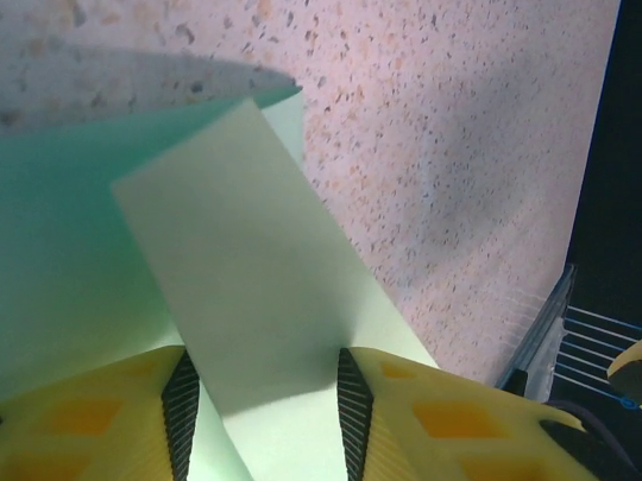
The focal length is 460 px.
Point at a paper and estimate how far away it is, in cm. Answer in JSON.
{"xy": [268, 289], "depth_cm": 9.2}
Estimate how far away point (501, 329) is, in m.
0.351
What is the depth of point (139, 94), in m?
0.085
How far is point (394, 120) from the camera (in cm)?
15.8
